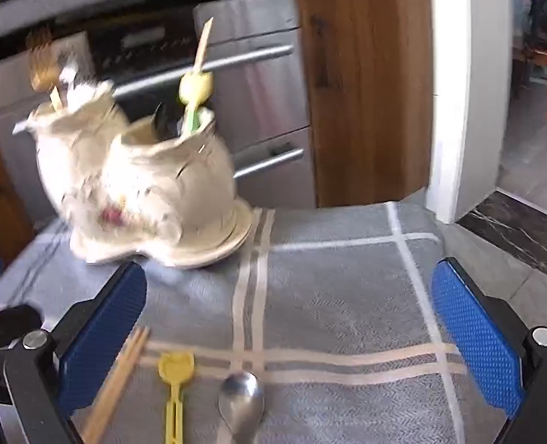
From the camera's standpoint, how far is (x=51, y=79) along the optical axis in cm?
27.2

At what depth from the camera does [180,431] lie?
0.177 metres

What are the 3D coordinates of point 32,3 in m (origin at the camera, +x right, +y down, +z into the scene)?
(-0.357, -0.295, 0.352)

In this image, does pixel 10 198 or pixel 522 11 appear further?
pixel 522 11

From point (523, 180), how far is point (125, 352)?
4.684 ft

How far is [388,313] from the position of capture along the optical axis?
232 millimetres

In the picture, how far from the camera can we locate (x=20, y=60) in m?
0.405

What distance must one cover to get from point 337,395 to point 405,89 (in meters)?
0.826

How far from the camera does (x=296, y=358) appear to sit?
217 mm

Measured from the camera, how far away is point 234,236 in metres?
0.296

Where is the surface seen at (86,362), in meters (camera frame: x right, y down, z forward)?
(-0.045, 0.036, 0.074)

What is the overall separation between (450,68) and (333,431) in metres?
0.920

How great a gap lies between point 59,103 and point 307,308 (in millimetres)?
276

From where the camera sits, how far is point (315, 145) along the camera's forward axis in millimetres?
763

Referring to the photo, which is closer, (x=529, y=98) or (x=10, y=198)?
(x=10, y=198)

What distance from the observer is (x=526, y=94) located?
184.3 cm

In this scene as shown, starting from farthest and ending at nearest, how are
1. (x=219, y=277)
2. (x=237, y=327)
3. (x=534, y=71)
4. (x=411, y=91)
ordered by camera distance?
(x=534, y=71) → (x=411, y=91) → (x=219, y=277) → (x=237, y=327)

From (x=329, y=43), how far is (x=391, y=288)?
57.8 centimetres

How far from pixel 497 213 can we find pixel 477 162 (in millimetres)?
207

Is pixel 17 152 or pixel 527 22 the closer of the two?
pixel 17 152

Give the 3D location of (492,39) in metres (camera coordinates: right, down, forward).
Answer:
(0.615, -0.486, 0.754)

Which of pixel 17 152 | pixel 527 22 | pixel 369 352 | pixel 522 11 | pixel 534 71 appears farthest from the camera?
pixel 534 71

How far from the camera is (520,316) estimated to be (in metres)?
0.706
